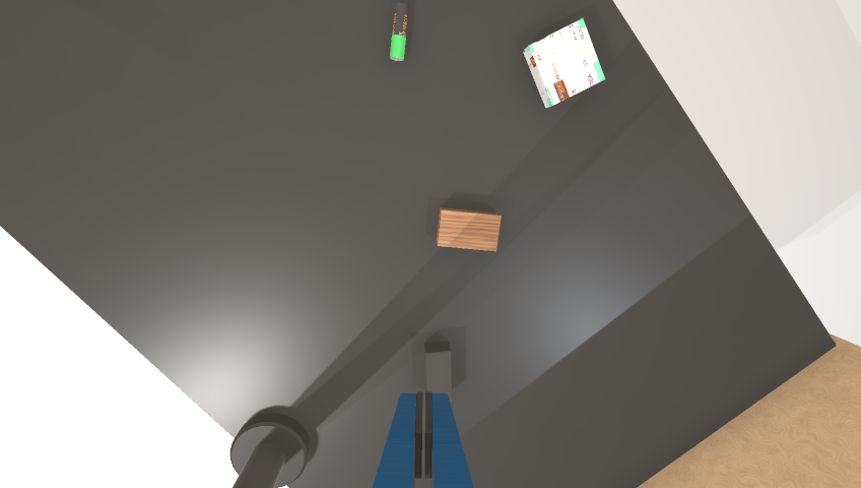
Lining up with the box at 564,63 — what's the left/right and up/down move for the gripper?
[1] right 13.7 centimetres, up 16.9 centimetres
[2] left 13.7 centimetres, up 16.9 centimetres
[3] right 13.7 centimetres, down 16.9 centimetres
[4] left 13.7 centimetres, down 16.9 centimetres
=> 1
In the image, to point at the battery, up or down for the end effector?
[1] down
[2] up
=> 2
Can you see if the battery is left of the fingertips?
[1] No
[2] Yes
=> 2
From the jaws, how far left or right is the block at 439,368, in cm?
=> right 1.4 centimetres
